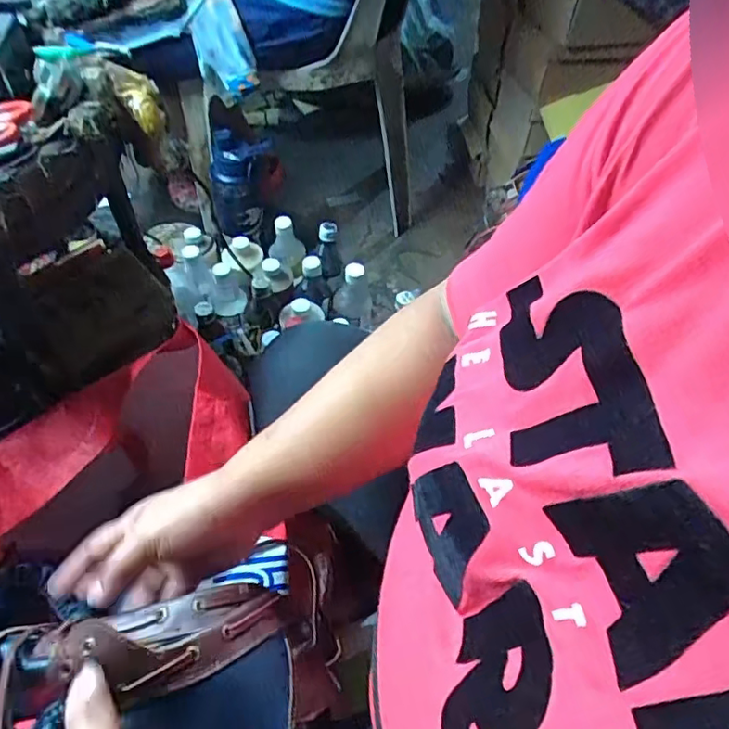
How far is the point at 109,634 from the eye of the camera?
1.133 ft

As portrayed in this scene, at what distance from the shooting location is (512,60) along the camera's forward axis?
1190 millimetres

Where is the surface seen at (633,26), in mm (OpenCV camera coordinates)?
(483, -608, 1024)

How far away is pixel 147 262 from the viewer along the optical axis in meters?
0.734

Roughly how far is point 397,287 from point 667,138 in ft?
3.291

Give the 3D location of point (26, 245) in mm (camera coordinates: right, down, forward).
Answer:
(-277, -98, 466)

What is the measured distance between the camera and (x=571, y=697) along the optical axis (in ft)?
0.554

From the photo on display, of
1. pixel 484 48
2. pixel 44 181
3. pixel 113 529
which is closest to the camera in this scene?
pixel 113 529

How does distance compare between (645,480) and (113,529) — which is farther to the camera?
(113,529)

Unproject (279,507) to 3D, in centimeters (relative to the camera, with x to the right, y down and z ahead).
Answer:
(-5.9, 9.9, 39.4)

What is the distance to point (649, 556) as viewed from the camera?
0.537ft

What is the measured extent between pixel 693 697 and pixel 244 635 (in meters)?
0.277

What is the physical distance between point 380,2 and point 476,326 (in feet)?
2.734

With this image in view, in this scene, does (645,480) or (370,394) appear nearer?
(645,480)

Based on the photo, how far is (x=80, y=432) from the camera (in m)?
0.585

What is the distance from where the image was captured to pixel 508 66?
3.924ft

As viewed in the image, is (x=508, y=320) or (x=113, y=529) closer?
(x=508, y=320)

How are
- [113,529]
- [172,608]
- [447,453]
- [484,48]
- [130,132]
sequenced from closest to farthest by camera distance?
[447,453] → [172,608] → [113,529] → [130,132] → [484,48]

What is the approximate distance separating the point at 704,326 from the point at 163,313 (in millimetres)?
621

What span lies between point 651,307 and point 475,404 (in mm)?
75

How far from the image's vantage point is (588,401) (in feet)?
0.655

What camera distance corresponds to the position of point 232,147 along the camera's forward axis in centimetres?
98.3

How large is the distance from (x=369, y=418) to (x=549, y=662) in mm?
221
